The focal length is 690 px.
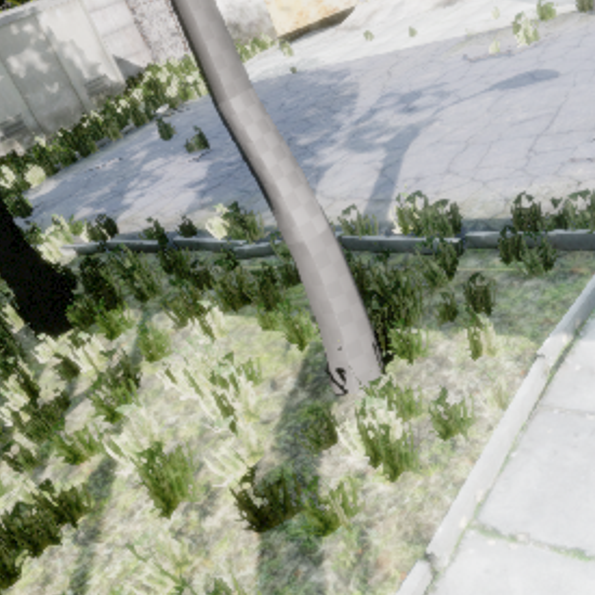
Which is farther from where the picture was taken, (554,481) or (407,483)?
(407,483)

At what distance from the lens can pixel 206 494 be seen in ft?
15.5

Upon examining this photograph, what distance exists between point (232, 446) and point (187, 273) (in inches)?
155

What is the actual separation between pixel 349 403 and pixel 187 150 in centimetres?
1019

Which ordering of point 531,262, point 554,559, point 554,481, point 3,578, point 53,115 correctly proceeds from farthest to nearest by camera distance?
1. point 53,115
2. point 531,262
3. point 3,578
4. point 554,481
5. point 554,559

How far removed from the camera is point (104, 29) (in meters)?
28.9

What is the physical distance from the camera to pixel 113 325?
7.61 m

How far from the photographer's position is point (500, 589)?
3163mm

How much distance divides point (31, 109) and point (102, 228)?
44.8 ft

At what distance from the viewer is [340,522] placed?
395cm

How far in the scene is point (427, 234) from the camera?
6830 mm

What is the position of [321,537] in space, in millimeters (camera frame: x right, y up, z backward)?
(148, -1411, -3942)

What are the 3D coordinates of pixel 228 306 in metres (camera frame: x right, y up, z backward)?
(-0.66, -0.12, -7.15)

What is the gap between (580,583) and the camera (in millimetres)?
3017

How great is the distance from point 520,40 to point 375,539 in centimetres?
1083

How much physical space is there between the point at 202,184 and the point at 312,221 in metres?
7.63

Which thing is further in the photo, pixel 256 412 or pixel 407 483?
pixel 256 412

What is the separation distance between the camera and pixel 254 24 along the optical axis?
25846 millimetres

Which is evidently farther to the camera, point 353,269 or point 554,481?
point 353,269

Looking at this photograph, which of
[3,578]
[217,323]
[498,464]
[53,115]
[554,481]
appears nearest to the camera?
[554,481]

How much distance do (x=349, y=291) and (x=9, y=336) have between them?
5.34 metres

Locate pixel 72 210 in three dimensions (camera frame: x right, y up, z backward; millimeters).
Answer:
(-4096, 1536, -13724)

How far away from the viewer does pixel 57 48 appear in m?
23.5
